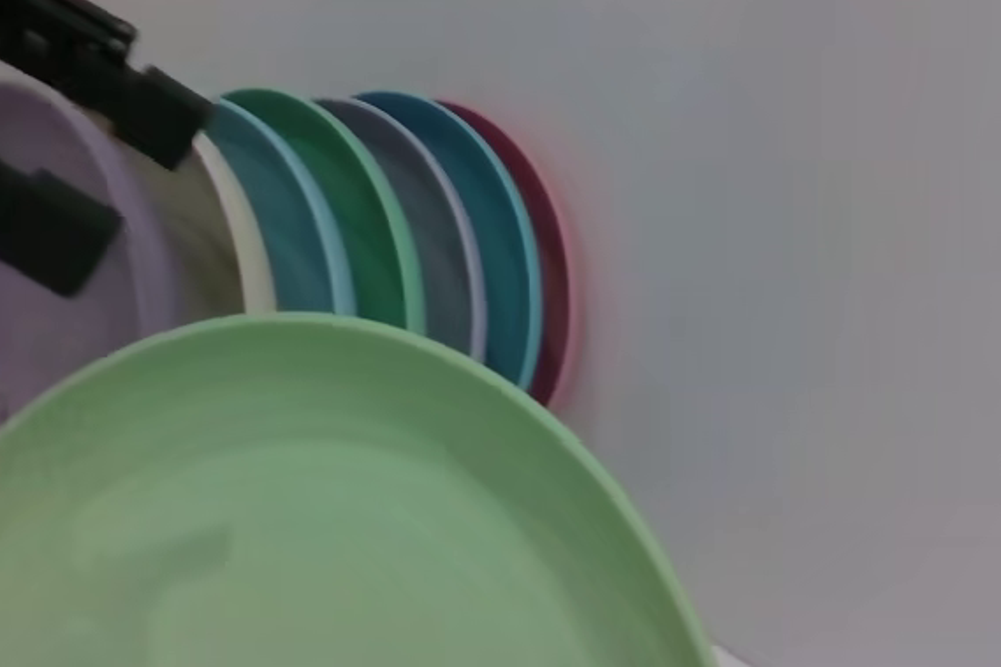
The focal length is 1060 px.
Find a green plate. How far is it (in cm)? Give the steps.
Position in the image: (361, 196)
Edges: (276, 92), (425, 329)
Apparent span = √((425 − 276)² + (329 − 92)²) = 280 px
Actual span ≈ 10.9 cm
Distance from the camera = focal length × actual span ÷ apparent span = 1060 × 10.9 ÷ 280 = 41.3 cm
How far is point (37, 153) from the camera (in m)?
0.351
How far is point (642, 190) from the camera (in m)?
0.443
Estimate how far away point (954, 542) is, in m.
0.375
